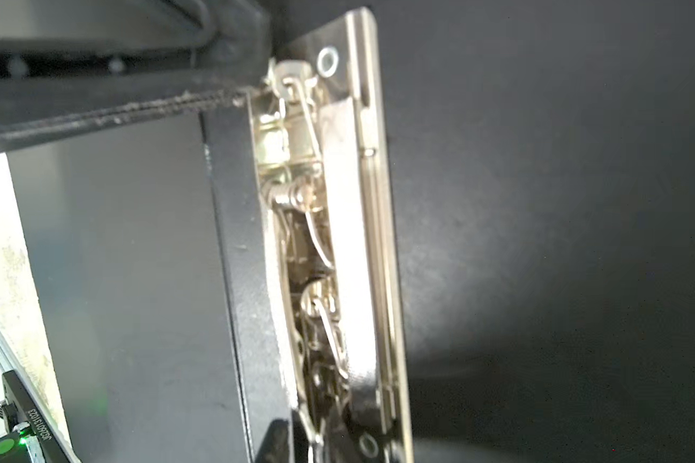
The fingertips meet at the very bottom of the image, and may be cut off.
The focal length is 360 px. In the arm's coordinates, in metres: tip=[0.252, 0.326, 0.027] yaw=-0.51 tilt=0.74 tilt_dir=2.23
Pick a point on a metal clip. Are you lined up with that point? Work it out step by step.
Metal clip: pixel (317, 109)
Spot straight below the gripper: (319, 427)
Error right in the picture ≈ -0.001 m
Error up in the picture ≈ 0.078 m
Picture right, in the arm's axes = (cos(yaw), sin(yaw)) = (cos(-0.51), sin(-0.51)) = (0.873, -0.488)
Picture up, in the arm's axes = (-sin(yaw), cos(yaw)) = (0.488, 0.873)
Move = error right × picture right + error up × picture up = -0.001 × (0.873, -0.488) + 0.078 × (0.488, 0.873) = (0.037, 0.069) m
Goal = tip + move = (0.252, 0.326) + (0.037, 0.069) = (0.289, 0.395) m
Distance to move = √(0.037² + 0.069²) = 0.078 m
Lined up (within 0.02 m)? 0.078 ≥ 0.02, so no
